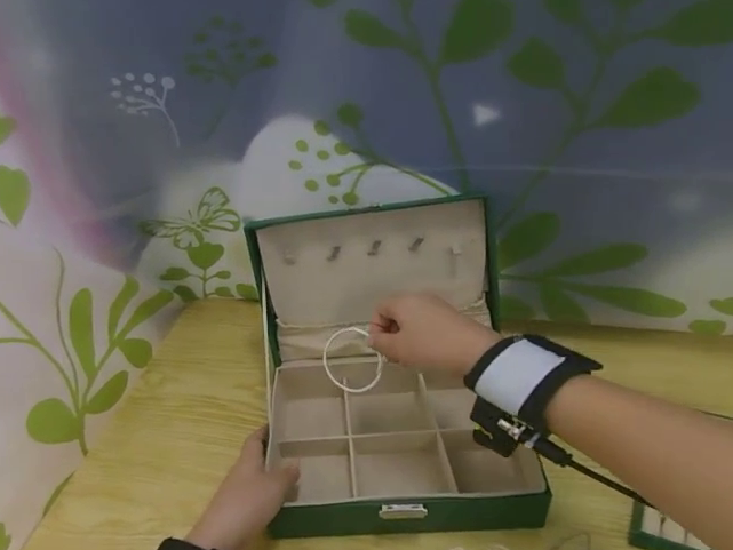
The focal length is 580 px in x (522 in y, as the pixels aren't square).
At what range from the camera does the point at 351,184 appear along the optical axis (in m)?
0.580

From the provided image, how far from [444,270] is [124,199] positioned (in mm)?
339

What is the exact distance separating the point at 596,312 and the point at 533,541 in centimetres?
26.9

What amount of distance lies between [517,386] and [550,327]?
1.013ft

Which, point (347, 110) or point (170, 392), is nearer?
point (347, 110)

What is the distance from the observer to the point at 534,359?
36.3 cm

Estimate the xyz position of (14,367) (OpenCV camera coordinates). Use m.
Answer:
(-0.297, 0.086, 0.459)

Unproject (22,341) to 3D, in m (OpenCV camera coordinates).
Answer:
(-0.295, 0.063, 0.469)

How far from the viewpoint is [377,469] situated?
1.699 feet

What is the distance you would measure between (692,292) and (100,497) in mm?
605

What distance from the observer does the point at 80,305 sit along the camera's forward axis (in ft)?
1.784

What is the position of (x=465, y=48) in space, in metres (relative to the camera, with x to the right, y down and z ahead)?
(0.075, -0.193, 0.466)

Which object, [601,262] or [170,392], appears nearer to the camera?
[601,262]

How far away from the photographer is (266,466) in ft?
1.543

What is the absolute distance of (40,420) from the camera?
476 mm

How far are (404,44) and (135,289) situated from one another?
38.8 cm

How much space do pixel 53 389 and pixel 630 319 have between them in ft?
1.881

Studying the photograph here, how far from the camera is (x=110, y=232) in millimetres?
624

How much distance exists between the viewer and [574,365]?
371 mm

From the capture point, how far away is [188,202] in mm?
616
